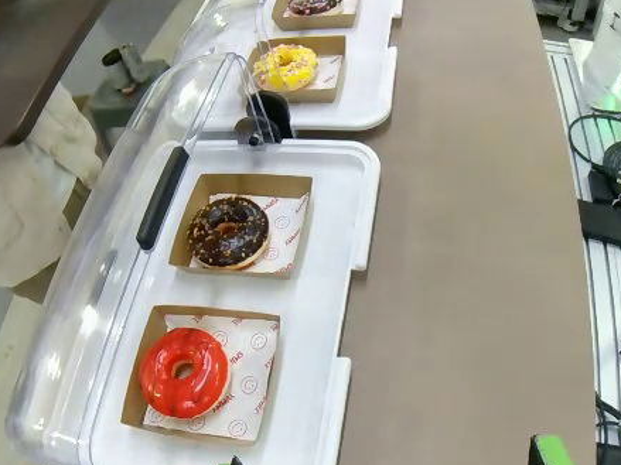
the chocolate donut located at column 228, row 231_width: 0.09 m
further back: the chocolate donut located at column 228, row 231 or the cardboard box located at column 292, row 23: the cardboard box
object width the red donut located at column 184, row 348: 0.09 m
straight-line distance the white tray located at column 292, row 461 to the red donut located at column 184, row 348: 0.15 m
